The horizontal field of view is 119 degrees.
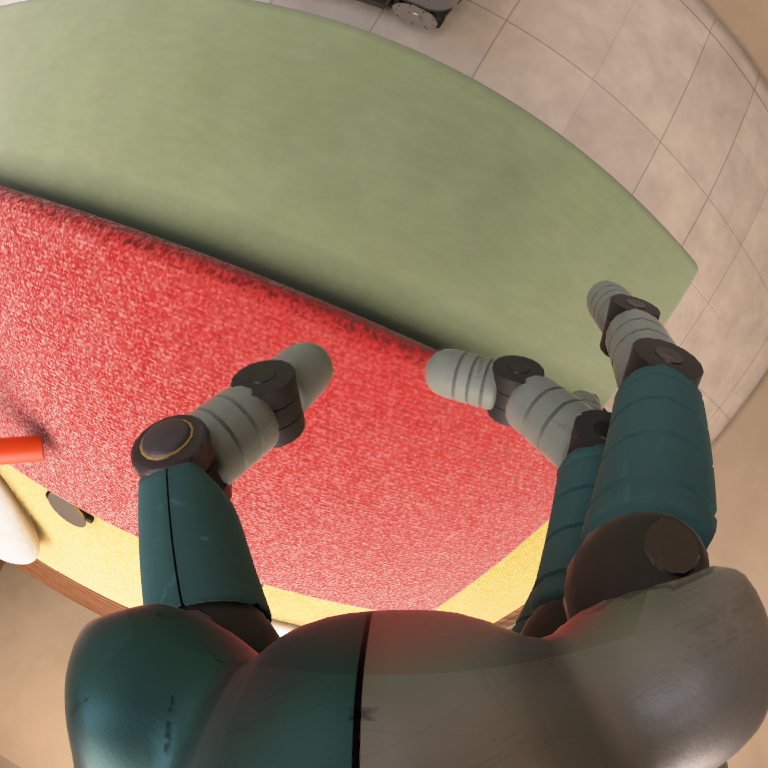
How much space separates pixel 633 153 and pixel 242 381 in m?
1.260

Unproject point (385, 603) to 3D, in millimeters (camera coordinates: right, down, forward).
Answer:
(3, 398, 592)

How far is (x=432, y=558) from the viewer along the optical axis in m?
0.504

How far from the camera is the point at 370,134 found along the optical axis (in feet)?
0.849

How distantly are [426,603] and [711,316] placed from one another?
150.7 cm

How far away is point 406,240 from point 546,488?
0.339 metres

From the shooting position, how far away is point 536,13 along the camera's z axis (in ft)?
1.940

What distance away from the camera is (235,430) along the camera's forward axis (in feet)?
0.457

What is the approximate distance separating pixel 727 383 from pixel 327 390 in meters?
1.947

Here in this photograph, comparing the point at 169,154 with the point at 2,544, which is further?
the point at 2,544

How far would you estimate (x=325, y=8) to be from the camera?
23.92 inches

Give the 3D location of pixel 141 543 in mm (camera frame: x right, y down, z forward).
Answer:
(-74, 49, 89)

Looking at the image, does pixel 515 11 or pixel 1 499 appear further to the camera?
pixel 515 11

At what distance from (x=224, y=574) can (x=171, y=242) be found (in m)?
0.307

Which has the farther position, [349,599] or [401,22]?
[401,22]

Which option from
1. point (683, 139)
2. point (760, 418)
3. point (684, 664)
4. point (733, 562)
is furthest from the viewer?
point (760, 418)

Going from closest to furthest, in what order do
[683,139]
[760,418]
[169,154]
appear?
[169,154]
[683,139]
[760,418]

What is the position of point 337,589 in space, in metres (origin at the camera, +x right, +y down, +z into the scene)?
(-0.079, 0.349, 0.559)

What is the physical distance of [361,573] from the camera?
52.6cm

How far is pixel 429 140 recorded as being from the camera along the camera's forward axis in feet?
0.858

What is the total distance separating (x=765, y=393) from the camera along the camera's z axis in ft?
3.914

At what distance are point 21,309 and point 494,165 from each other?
530 mm

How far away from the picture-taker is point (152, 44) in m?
0.189
